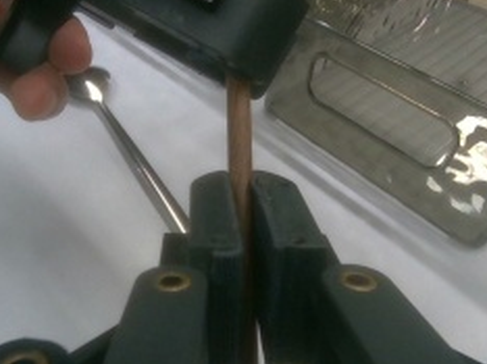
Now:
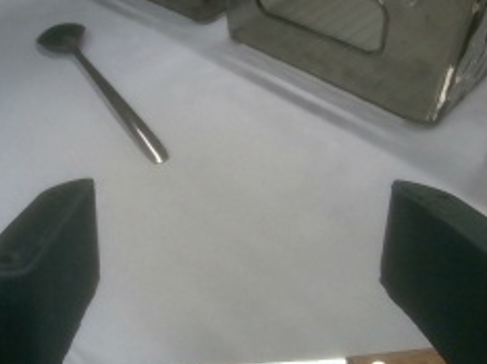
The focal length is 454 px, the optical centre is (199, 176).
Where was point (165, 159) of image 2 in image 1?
hidden
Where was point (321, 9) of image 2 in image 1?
[380, 113]
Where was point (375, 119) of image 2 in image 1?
[419, 230]
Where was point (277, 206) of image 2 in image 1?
hidden
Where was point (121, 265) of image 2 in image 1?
out of view
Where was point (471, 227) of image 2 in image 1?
on the gripper
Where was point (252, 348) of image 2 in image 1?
out of view
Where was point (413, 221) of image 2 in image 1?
on the gripper
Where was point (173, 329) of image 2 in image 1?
out of view
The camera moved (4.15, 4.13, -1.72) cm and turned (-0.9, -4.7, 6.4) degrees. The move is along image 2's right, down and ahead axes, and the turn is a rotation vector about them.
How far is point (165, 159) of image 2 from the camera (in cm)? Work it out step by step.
Same point in image 1: hidden, so can't triangulate
Depth by eye ≈ 24.3 cm
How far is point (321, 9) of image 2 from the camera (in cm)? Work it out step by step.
Same point in image 1: (380, 113)
Lens distortion: small
With the camera's turn undone = (380, 113) rotated by (0.9, 4.7, -6.4) degrees = (416, 81)
Shift in x = 416 - 321 = 95 px
Pixels from centre = 416 - 199 = 217 px
Depth = (focal length × move right - pixels from centre × move ahead) / shift = (454 × 4.15 - 217 × (-1.72)) / 95 = (1884.1 - (-373.24)) / 95 = 2257.34 / 95 = 23.8 cm
